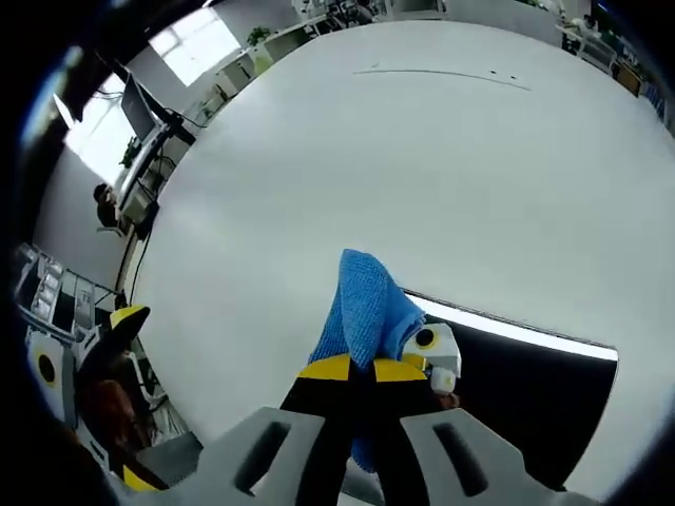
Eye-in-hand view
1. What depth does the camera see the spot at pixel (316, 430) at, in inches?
Depth: 2.0 inches.
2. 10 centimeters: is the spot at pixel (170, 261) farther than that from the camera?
Yes
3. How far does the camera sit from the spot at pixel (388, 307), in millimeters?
About 114 millimeters.
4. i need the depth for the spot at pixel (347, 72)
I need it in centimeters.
Somewhere near 30.4 centimeters.
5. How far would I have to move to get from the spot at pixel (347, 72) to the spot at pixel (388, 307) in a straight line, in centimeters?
Just about 41.5 centimeters.
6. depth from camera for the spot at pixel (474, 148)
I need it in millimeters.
About 166 millimeters from the camera.
